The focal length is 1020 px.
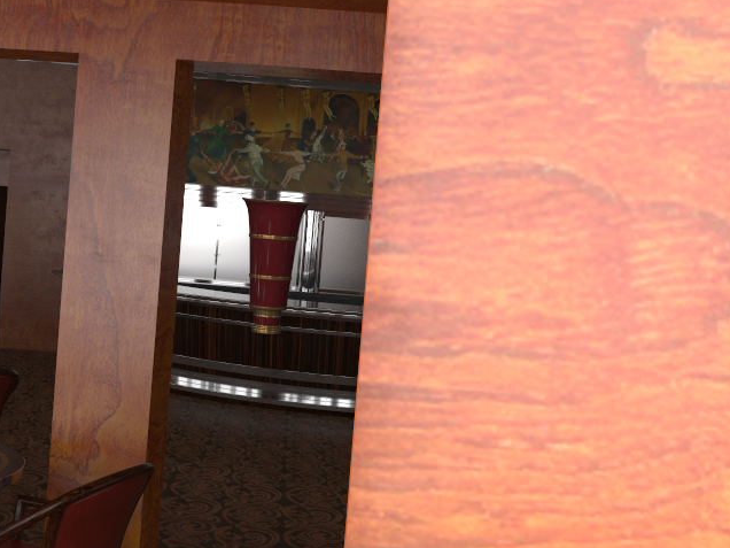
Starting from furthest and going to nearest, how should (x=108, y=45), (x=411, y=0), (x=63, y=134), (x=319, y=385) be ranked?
(x=63, y=134) > (x=319, y=385) > (x=108, y=45) > (x=411, y=0)

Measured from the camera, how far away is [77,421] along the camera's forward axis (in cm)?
348

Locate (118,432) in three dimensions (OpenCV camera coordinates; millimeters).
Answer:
(-841, 540, 3466)

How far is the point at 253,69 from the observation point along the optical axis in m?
3.51

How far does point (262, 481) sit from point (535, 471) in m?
5.11

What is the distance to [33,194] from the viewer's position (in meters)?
12.4

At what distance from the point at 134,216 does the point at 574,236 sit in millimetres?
2675

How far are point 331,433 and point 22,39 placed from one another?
6282 millimetres

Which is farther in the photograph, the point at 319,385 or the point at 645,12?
the point at 319,385

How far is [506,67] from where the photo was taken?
93 centimetres

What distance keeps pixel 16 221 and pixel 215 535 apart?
856cm

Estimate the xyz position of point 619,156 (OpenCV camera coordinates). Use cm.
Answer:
(23, -11, 94)

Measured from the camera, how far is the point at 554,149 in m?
0.94

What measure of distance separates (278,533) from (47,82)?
8884 mm

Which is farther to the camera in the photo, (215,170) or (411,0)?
(215,170)

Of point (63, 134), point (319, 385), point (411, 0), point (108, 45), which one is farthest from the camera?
point (63, 134)

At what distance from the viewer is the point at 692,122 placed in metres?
0.94

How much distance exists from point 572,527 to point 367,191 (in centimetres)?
1207

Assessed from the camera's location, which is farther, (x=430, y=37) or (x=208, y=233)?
(x=208, y=233)

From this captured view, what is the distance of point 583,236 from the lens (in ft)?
3.09

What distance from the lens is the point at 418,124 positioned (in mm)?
932

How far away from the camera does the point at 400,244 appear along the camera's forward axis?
0.94m

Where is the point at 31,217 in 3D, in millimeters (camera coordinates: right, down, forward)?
(-4120, -695, 12418)
